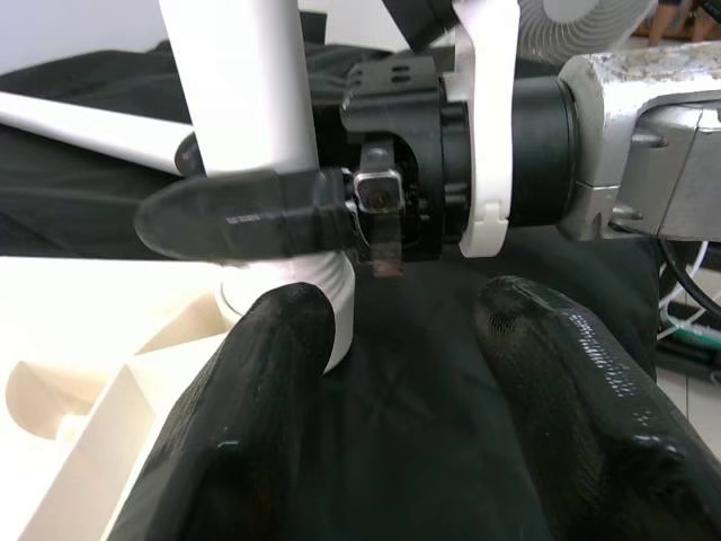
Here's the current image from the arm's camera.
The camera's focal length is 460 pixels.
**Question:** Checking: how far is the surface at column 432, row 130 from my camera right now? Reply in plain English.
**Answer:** The distance between the lens and the surface at column 432, row 130 is 11.9 centimeters.

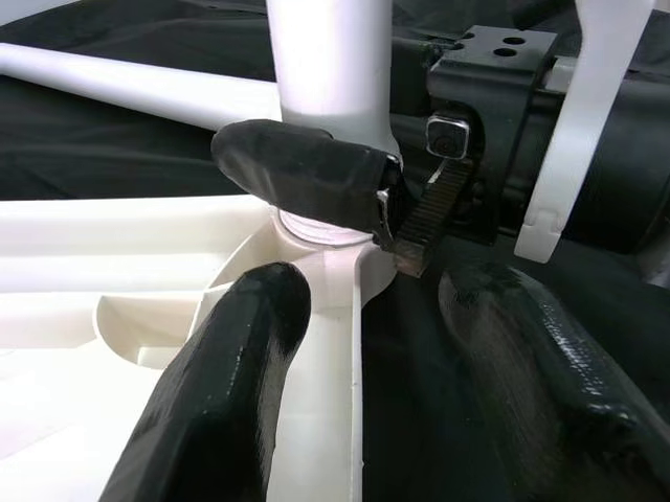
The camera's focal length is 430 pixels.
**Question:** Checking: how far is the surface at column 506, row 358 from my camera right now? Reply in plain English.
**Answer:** The distance between the lens and the surface at column 506, row 358 is 7.2 centimeters.

